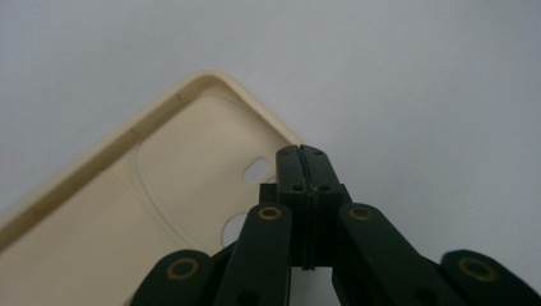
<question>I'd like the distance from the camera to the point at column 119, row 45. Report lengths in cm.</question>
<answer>12.3 centimetres.</answer>
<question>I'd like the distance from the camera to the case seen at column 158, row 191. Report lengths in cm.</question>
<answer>10.8 centimetres.</answer>
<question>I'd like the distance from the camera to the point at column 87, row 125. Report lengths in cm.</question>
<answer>11.1 centimetres.</answer>
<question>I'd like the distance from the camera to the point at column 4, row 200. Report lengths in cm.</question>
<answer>10.0 centimetres.</answer>
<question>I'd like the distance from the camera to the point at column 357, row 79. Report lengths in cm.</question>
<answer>13.1 centimetres.</answer>
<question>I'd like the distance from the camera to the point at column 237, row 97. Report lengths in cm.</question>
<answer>12.2 centimetres.</answer>
